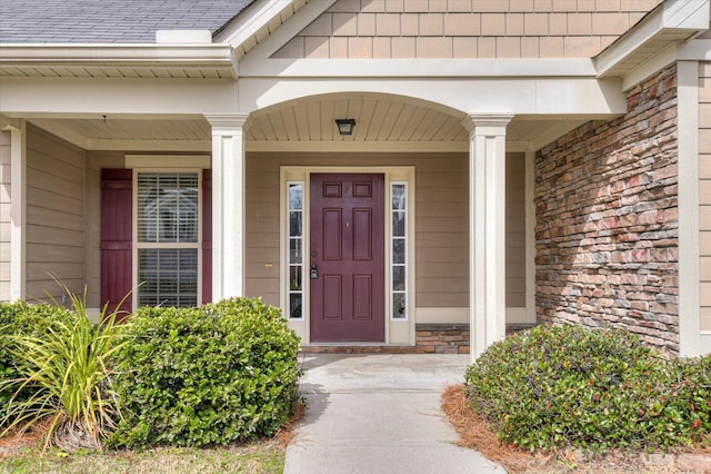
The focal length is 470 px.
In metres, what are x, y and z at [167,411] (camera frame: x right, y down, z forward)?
(-1.10, 1.01, 2.74)

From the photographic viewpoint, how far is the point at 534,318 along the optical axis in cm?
538

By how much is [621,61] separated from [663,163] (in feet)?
2.70

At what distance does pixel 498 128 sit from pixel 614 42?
1.01 m

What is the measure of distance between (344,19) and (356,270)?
2775 mm

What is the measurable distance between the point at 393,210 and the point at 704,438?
3.58m

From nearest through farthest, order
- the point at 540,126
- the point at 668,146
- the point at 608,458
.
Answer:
the point at 608,458 < the point at 668,146 < the point at 540,126

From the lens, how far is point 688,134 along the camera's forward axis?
127 inches

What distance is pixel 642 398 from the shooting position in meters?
2.67

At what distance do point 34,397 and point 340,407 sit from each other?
6.53 feet

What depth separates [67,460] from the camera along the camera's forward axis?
104 inches

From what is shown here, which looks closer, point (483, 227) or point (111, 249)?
point (483, 227)

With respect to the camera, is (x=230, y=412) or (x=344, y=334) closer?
(x=230, y=412)

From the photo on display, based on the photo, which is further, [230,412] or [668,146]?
[668,146]

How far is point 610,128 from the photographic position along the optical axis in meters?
3.98

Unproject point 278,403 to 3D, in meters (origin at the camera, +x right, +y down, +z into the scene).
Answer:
(-0.48, 1.03, 2.91)

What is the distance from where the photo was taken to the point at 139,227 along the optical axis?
5.40 metres

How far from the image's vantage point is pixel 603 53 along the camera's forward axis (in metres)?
3.68

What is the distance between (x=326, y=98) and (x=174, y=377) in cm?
245

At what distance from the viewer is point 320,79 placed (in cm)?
385

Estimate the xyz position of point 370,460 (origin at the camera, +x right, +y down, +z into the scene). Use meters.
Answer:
(0.09, 1.27, 2.67)

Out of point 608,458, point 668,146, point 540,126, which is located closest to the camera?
point 608,458

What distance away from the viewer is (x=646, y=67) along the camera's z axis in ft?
11.5
